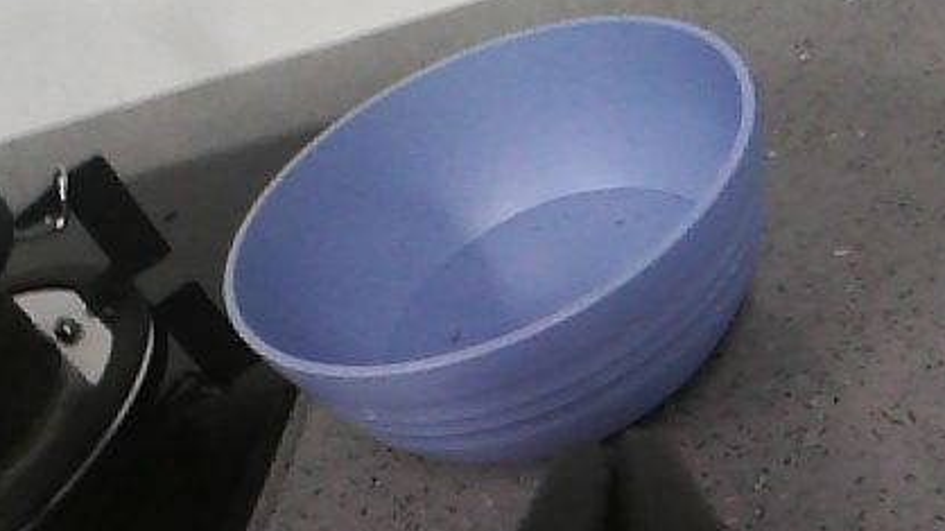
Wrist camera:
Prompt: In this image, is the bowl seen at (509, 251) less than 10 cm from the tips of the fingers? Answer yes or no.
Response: No

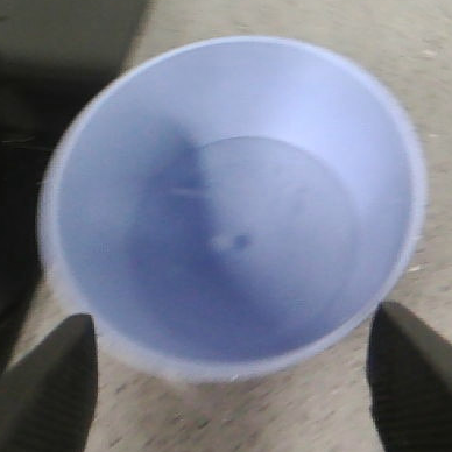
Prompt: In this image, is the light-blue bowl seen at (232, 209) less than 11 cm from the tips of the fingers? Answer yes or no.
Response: No

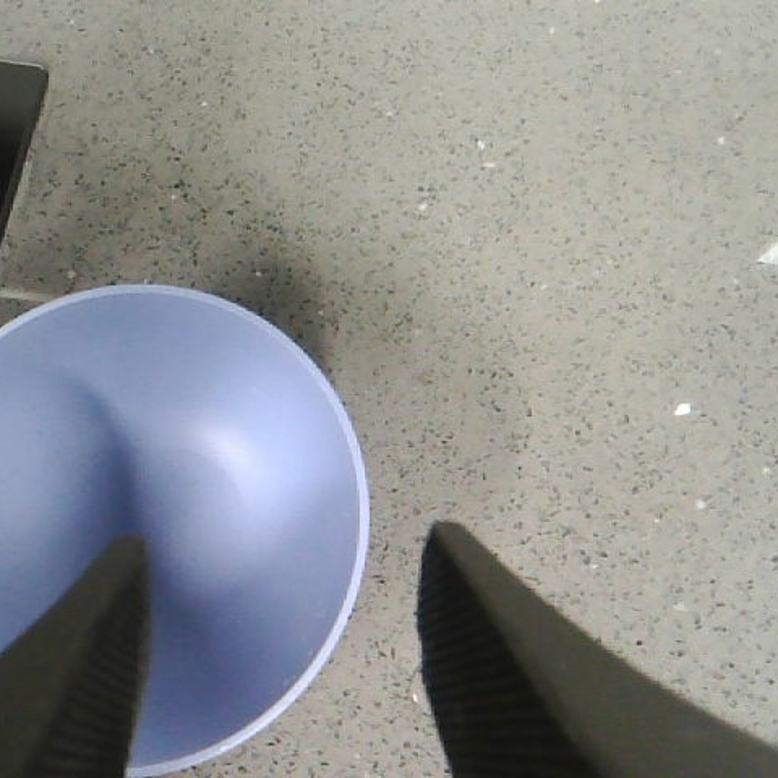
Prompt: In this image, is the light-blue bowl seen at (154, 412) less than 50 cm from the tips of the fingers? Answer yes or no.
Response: Yes

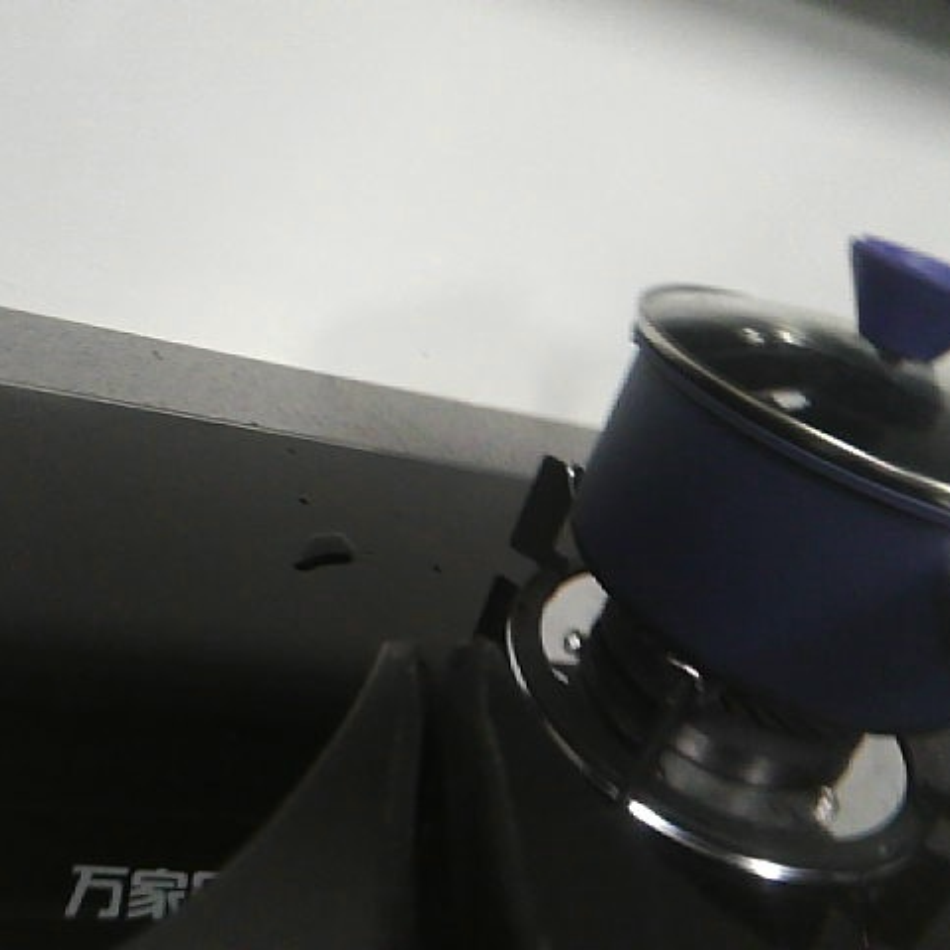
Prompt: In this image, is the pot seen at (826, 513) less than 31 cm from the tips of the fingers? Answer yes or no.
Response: Yes

